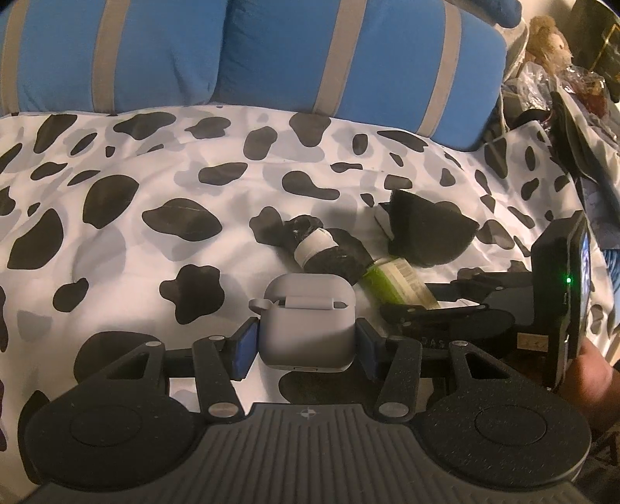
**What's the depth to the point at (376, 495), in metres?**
0.037 m

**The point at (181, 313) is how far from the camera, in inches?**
8.8 in

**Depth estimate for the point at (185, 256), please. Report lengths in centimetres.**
25.7 cm

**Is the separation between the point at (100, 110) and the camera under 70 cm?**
yes

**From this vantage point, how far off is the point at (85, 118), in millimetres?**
332 mm

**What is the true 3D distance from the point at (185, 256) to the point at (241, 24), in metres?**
0.377 m

